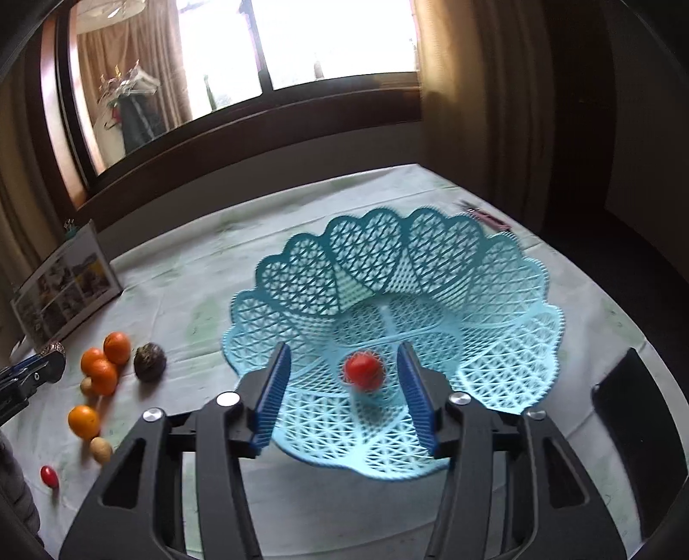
> So how far away from us is the spot at pixel (427, 303) in this picture? Use a full sentence.
The distance between the camera and the spot at pixel (427, 303) comes out to 0.215 m.
> The spot at pixel (257, 119) vs the blue lattice basket at (495, 276), which is nearer the lens? Use a full sentence.
Between the spot at pixel (257, 119) and the blue lattice basket at (495, 276), the one more in the foreground is the blue lattice basket at (495, 276).
> the red tomato at (364, 371) vs the spot at pixel (477, 95), which is further away
Use a full sentence.
Given the red tomato at (364, 371) and the spot at pixel (477, 95), the farther one from the lens is the spot at pixel (477, 95).
> From the spot at pixel (477, 95), how far is the blue lattice basket at (495, 276)? Use a full sentence.
A straight line from the spot at pixel (477, 95) to the blue lattice basket at (495, 276) would be 0.647 m long.
> How far does the spot at pixel (538, 316) lie from the point of view of this shot? Use a full sentence.
The estimated depth of the spot at pixel (538, 316) from the camera is 0.132 m.
> Checking: how far is the spot at pixel (212, 296) from my camera right now? Use a full sentence.
The camera sees the spot at pixel (212, 296) at a depth of 0.284 m.
> delta depth the spot at pixel (346, 113) vs the spot at pixel (381, 505)? Use a full sentence.
Relative to the camera, the spot at pixel (346, 113) is deeper than the spot at pixel (381, 505) by 0.532 m.
> Distance from the red tomato at (364, 371) to the spot at pixel (427, 303)? Use a full sentence.
Measured in 3D, the distance from the spot at pixel (427, 303) to the red tomato at (364, 371) is 0.096 m.
